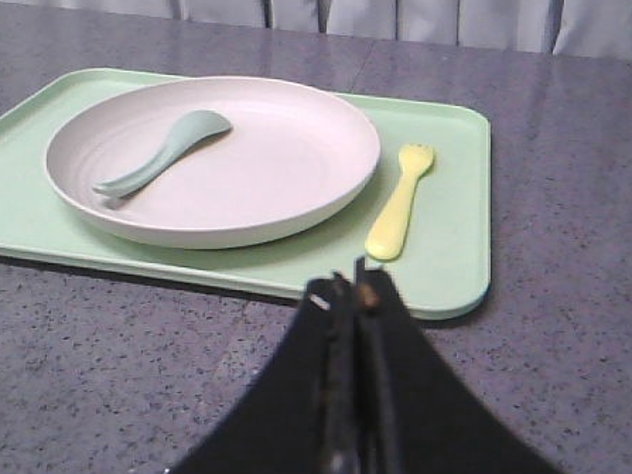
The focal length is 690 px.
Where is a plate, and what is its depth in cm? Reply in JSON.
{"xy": [300, 153], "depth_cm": 52.5}
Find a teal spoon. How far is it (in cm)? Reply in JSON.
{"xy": [198, 125], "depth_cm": 52.9}
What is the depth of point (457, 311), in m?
0.365
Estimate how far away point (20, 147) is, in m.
0.528
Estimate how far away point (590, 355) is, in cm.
35.5
